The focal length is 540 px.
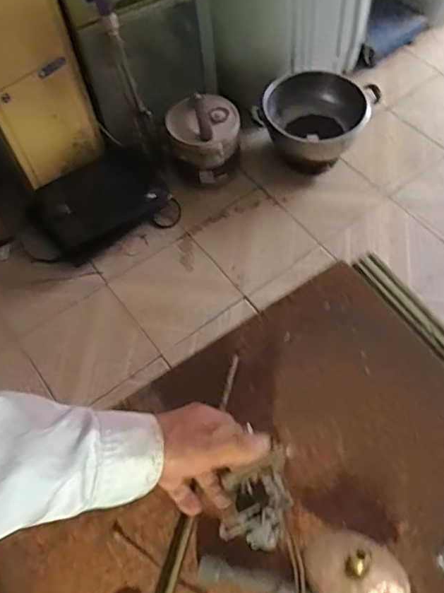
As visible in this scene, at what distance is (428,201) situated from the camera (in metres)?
1.716

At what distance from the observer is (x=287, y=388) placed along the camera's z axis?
61.1 cm

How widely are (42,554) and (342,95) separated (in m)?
1.511

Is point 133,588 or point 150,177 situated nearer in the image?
point 133,588

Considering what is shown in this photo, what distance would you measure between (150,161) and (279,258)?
0.515m

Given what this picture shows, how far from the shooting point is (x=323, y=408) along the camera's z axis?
59.4 centimetres

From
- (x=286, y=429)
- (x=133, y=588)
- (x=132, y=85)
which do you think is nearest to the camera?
(x=133, y=588)

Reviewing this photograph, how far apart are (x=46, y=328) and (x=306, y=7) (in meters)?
1.197

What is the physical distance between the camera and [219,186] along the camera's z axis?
66.90 inches

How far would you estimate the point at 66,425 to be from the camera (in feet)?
1.328

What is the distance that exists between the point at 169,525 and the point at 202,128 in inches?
49.23

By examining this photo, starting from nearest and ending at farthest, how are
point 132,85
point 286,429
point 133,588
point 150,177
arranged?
point 133,588 < point 286,429 < point 132,85 < point 150,177

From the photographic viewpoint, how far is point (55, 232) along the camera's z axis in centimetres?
161.7

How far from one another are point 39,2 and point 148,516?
1.146m

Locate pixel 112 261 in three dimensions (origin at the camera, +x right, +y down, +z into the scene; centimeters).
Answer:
(-33.0, -10.4, 162.8)

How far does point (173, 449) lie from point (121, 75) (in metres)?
1.339

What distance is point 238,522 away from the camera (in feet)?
1.684

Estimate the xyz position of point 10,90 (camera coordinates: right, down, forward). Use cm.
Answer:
(-53.5, -51.9, 136.8)

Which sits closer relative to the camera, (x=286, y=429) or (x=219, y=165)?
(x=286, y=429)

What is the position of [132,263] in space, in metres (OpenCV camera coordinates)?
(-0.268, -0.099, 1.617)

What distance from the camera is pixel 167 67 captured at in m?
1.861

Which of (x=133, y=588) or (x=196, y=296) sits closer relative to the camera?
(x=133, y=588)

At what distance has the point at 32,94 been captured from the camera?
1412 mm
